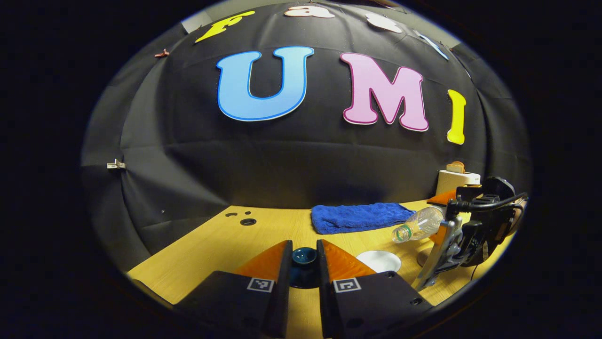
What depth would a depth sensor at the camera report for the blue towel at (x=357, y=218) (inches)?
16.0

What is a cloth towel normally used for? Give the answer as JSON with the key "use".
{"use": "drying or wiping things"}

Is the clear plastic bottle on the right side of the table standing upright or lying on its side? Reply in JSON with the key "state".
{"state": "lying on its side"}

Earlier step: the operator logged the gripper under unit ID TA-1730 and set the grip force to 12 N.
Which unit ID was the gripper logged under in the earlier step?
TA-1730

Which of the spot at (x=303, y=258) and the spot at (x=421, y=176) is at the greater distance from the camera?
spot at (x=421, y=176)

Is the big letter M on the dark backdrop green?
No, it's pink.

